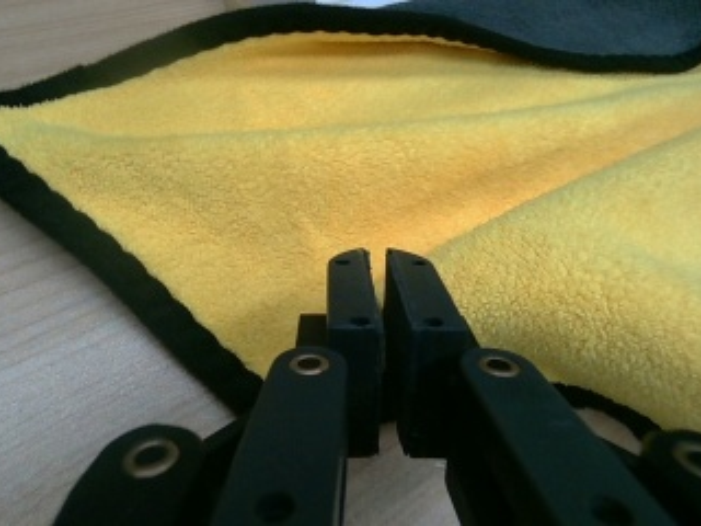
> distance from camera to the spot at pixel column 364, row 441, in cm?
8.0cm
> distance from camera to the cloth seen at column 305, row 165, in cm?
13.4cm
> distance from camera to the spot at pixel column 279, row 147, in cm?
13.5cm
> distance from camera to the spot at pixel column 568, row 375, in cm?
12.1cm
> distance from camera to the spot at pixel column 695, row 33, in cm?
27.6cm
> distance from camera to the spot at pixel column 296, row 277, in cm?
12.3cm
